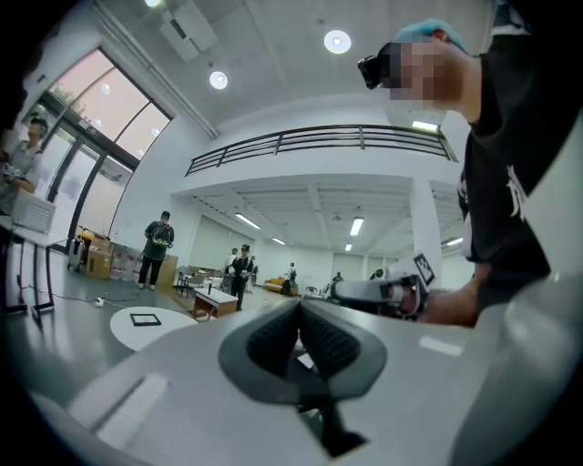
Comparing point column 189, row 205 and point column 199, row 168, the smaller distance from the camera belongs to point column 199, row 168.
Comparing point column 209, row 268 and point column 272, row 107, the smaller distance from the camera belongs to point column 272, row 107.
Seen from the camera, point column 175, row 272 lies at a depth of 3.16 m.
